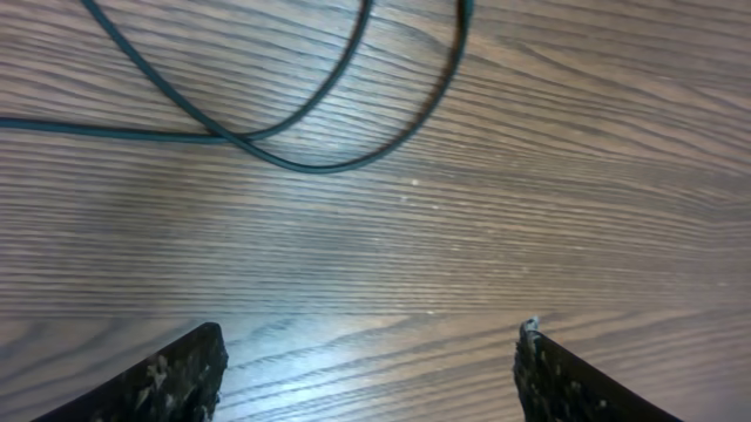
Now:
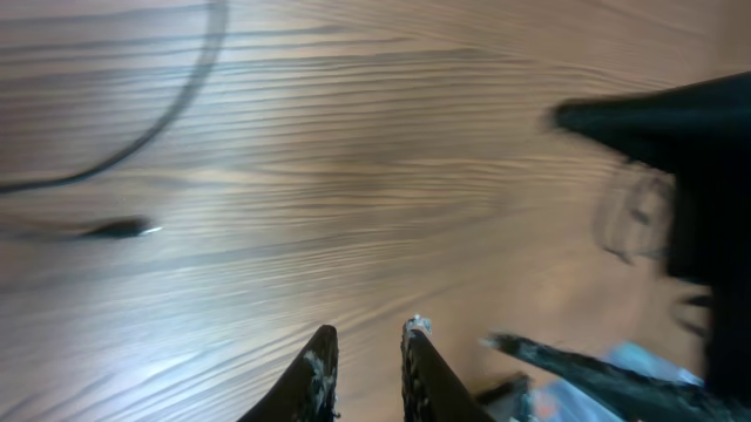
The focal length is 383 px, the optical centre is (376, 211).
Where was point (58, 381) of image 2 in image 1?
[226, 308]
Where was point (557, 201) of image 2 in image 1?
out of view
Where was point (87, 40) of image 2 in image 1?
out of view
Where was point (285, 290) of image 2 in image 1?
[527, 252]
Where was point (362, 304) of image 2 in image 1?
[616, 304]
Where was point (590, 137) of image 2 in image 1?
moved
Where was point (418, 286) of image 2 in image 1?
[692, 298]
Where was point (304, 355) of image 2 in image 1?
on the gripper
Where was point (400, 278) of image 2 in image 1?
[673, 278]
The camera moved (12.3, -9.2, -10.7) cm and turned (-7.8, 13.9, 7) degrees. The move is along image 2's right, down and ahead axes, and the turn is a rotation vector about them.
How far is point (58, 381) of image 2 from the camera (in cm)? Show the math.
Same point in image 1: (226, 308)
Lens distortion: small
Without the rotation = (226, 308) rotated by (7.8, -13.9, -7) degrees = (124, 288)
Parallax in y = 288 - 381 = -93 px
Pixels from centre = 288 - 211 = 77 px
Depth = (focal length · move down - pixels from centre · move ahead) / parallax = (383 · (-9.2) - 77 · (-10.7)) / (-93) = (-3523.6 - (-823.9)) / (-93) = -2699.7 / (-93) = 29.0 cm
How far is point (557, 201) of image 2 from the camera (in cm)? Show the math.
Same point in image 1: out of view, so can't triangulate
Estimated depth ≈ 56.6 cm
